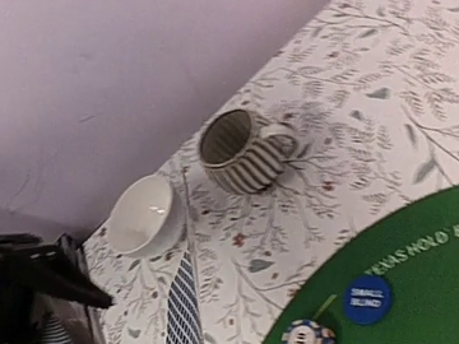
Width-wise, the striped mug comes in at 110 millimetres.
From the lens, the striped mug is about 485 millimetres away.
The camera depth at the blue button is 368 millimetres.
